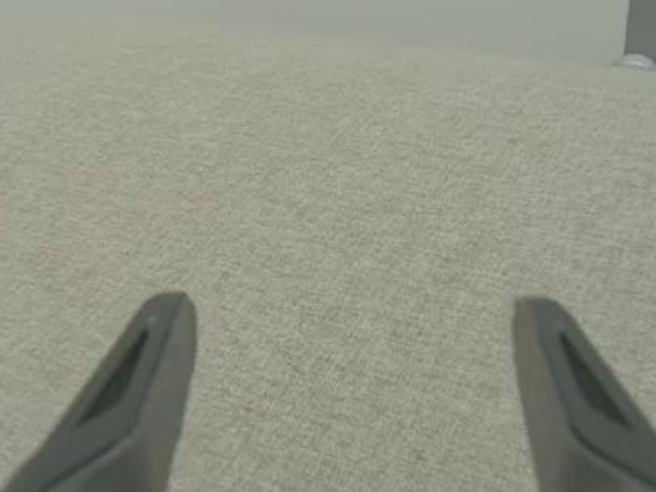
(1) Checking: how far is the spot at <491, 185> from my camera right now?
1: 14.4 centimeters 2: 27.7 centimeters 3: 7.5 centimeters
Solution: 2: 27.7 centimeters
(2) Tell me the distance from the camera to the spot at <447, 229>.
1: 15.2 centimeters 2: 25.9 centimeters
Solution: 2: 25.9 centimeters
(3) Is it the spot at <372, 137> or the spot at <330, 275> that's farther from the camera?
1: the spot at <372, 137> 2: the spot at <330, 275>
Solution: 1: the spot at <372, 137>
(4) What's the camera's distance to the spot at <410, 70>?
1: 77.9 centimeters 2: 37.7 centimeters
Solution: 2: 37.7 centimeters
(5) depth from camera for the spot at <528, 236>
1: 51.2 centimeters 2: 25.1 centimeters 3: 12.3 centimeters
Solution: 2: 25.1 centimeters
